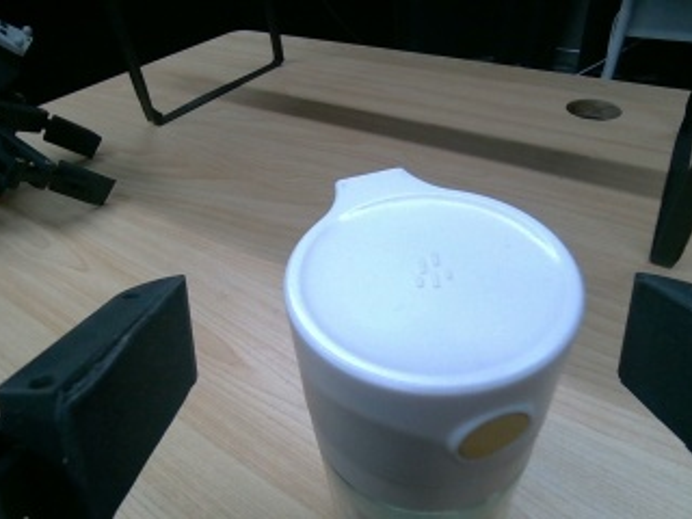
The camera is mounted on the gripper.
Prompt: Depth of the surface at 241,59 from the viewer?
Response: 615 millimetres or so.

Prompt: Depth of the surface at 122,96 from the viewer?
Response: 545 millimetres or so.

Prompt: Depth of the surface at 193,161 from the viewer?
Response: 411 millimetres or so.

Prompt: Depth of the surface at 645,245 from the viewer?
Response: 283 millimetres or so.

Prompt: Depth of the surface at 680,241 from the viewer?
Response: 253 millimetres or so.

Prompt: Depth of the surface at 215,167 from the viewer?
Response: 399 millimetres or so.

